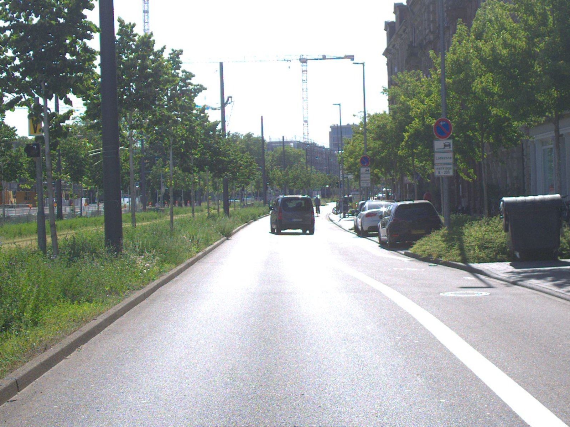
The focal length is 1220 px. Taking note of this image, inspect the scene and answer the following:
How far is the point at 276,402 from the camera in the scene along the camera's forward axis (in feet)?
30.4

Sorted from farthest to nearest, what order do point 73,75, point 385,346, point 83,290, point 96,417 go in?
point 73,75 > point 83,290 > point 385,346 > point 96,417

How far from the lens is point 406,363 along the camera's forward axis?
11.5 metres

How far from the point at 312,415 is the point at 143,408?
1.32 metres

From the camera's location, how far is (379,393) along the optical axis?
31.7ft

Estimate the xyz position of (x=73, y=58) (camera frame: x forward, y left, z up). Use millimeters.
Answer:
(18884, 3270, 2379)

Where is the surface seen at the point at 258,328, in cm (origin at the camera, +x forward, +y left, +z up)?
(1431, 31, -135)

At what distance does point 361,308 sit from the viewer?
56.1ft

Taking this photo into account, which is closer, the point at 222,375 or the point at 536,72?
the point at 222,375

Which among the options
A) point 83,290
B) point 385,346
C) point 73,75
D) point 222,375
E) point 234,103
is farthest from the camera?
point 234,103

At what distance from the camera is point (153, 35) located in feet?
93.7

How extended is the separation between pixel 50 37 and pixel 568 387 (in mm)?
11191

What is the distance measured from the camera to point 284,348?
12.6m

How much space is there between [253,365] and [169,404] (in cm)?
216

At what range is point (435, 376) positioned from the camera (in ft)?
34.9

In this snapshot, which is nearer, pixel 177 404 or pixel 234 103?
pixel 177 404

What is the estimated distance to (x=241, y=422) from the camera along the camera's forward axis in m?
8.38

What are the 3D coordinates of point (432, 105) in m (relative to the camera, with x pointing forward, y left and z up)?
(47.77, -5.78, 4.19)

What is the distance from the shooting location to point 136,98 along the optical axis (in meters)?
28.1

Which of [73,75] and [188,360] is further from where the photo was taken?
[73,75]

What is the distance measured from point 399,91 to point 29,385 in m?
50.2

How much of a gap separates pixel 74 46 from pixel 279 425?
38.2 feet

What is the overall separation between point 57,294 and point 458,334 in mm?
4596
